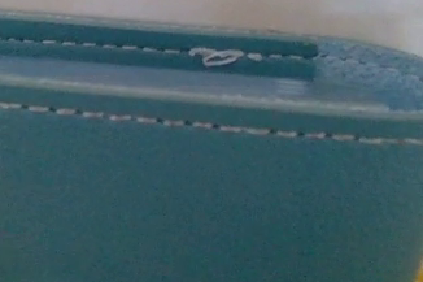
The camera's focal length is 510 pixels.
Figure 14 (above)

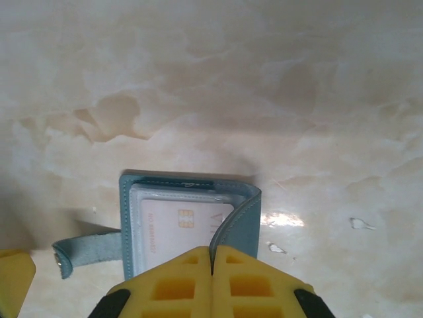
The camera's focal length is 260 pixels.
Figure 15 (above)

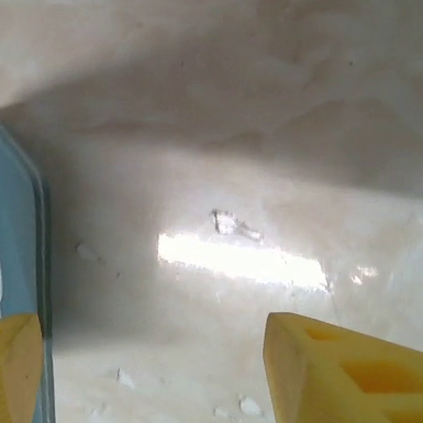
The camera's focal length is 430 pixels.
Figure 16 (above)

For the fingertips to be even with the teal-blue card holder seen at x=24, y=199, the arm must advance 61 millimetres.
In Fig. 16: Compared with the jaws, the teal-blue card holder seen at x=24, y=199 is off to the left.
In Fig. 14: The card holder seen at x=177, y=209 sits 61 millimetres from the camera.
